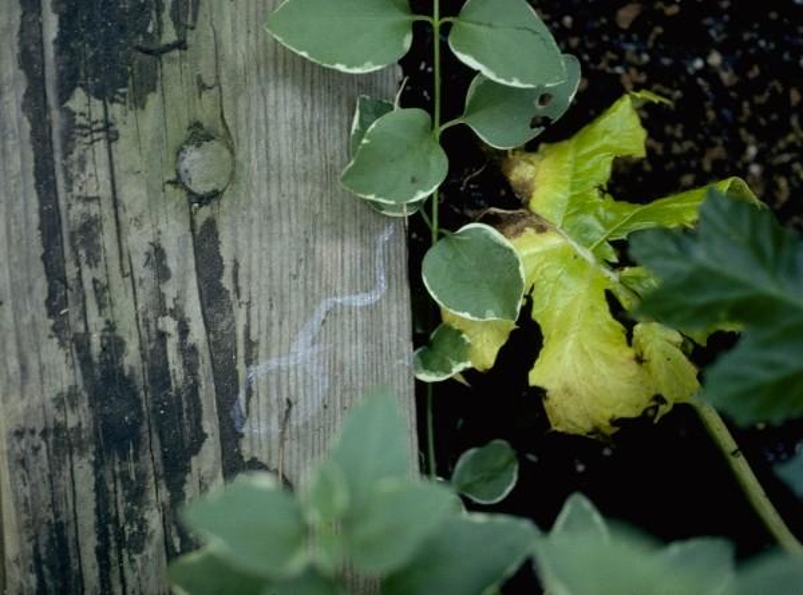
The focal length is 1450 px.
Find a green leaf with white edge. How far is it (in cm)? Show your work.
Pixel: (253, 526)
Edge pixels: (200, 500), (305, 555)
Apparent size = √((305 − 200)² + (555 − 500)²) = 119 px
Real size ≈ 3.0 cm
Distance = focal length × real size ÷ apparent size = 1450 × 3.0 ÷ 119 = 36.6 cm
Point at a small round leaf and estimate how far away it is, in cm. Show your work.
Pixel: (398, 159)
Edge pixels: (358, 194), (431, 130)
Apparent size = √((431 − 358)² + (194 − 130)²) = 97 px
Real size ≈ 3.3 cm
Distance = focal length × real size ÷ apparent size = 1450 × 3.3 ÷ 97 = 49.3 cm
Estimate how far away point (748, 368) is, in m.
0.40
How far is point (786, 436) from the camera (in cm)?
66.3
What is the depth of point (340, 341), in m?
0.50
